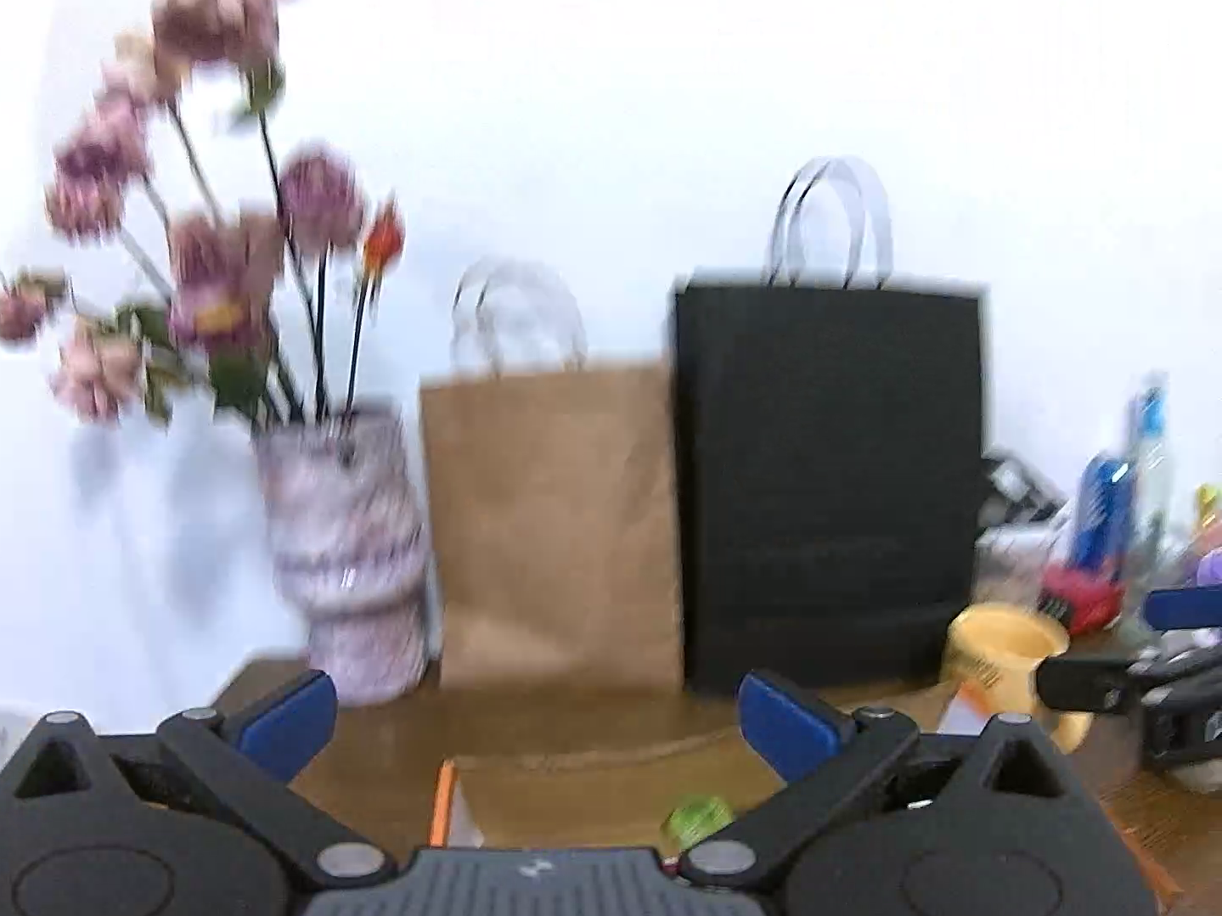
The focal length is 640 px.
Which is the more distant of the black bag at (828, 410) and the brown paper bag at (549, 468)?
the brown paper bag
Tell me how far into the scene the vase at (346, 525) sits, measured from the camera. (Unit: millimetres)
approximately 464 mm
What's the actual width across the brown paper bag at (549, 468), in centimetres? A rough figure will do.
approximately 20 cm
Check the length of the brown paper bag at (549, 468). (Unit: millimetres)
approximately 349 mm
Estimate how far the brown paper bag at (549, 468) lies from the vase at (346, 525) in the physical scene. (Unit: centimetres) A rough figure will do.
approximately 16 cm
